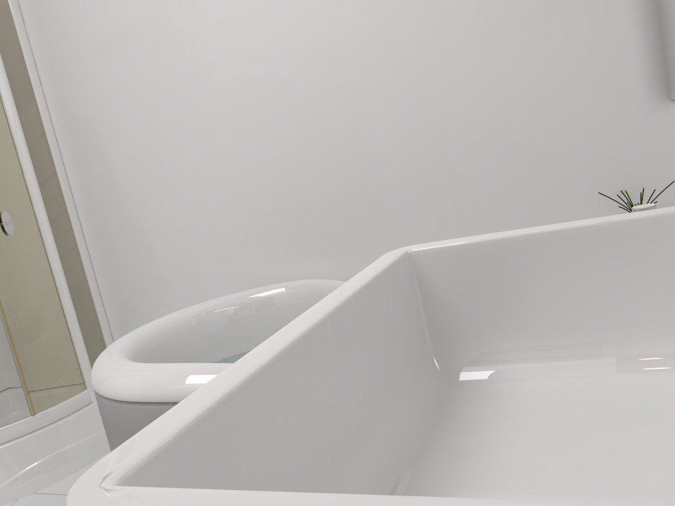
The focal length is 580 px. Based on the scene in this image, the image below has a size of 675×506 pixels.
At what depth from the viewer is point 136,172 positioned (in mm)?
2640

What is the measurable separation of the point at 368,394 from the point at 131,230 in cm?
232

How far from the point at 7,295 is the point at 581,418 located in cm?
243

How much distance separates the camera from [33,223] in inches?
101

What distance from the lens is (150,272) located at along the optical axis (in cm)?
274

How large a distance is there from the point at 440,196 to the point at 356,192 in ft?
1.07

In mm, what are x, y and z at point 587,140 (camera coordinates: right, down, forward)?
(820, -368, 1917)

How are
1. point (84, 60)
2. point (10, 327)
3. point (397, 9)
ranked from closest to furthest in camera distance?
1. point (397, 9)
2. point (10, 327)
3. point (84, 60)

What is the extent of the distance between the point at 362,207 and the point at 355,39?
24.2 inches

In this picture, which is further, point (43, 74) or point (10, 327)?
point (43, 74)

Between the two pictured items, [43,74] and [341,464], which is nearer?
[341,464]

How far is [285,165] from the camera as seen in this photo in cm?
235

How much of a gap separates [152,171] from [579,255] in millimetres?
2198

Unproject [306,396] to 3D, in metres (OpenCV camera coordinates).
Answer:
(-0.03, 0.13, 0.52)

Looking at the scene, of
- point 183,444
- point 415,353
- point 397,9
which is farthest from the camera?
point 397,9

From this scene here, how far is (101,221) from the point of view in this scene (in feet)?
9.13

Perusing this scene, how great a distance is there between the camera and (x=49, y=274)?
103 inches

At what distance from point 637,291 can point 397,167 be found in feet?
4.89

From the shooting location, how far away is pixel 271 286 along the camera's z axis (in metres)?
2.33

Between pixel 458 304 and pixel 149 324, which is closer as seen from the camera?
pixel 458 304

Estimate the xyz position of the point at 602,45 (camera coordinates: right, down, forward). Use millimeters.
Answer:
(836, -656, 1843)

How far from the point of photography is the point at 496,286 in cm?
81

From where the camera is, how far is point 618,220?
2.41ft
